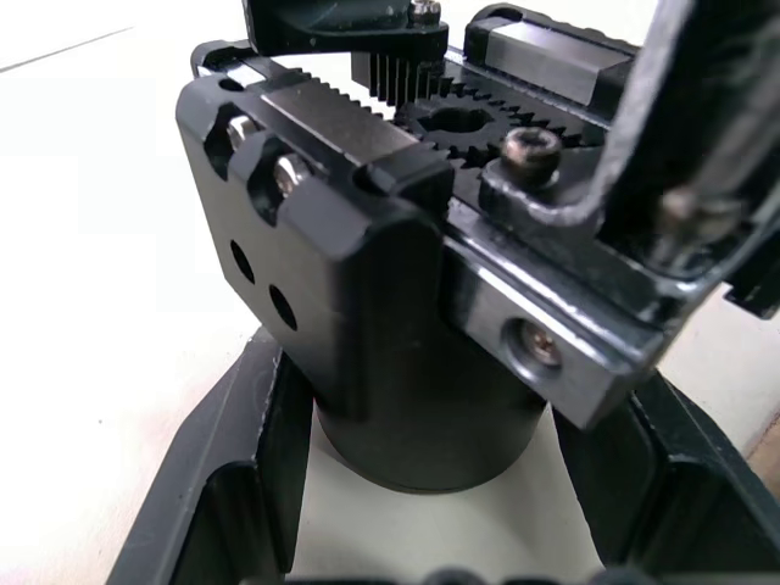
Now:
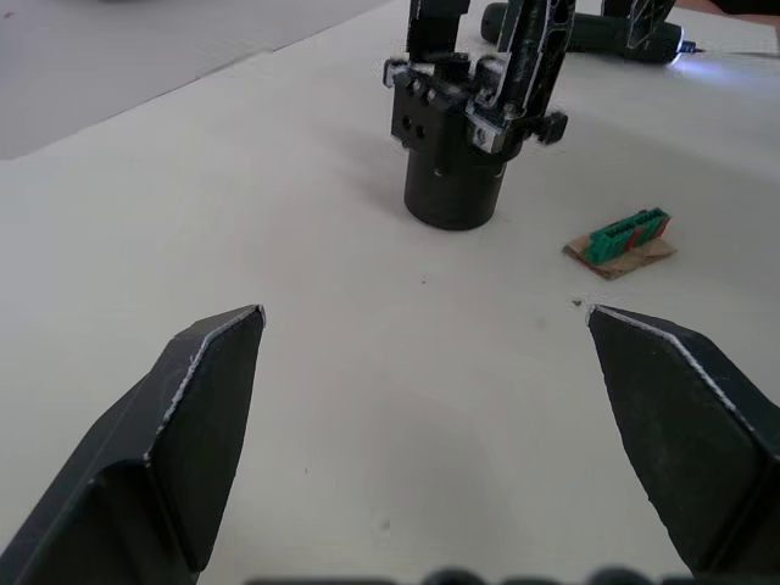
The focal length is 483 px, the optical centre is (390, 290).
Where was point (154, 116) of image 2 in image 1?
out of view
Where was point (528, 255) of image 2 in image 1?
hidden
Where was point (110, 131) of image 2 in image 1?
out of view
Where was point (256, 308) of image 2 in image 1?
on the gripper
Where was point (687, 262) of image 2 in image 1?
out of view
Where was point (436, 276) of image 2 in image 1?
out of view
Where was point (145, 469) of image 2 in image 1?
on the gripper
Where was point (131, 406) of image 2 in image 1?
on the gripper
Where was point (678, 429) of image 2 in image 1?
on the gripper
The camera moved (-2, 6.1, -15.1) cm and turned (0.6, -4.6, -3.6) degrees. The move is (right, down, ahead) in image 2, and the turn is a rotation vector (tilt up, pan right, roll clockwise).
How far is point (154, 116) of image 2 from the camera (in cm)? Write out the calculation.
Same point in image 1: out of view, so can't triangulate
Depth by eye ~ 31.4 cm
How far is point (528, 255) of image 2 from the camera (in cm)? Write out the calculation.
Same point in image 1: hidden, so can't triangulate
Depth by eye ~ 23.5 cm
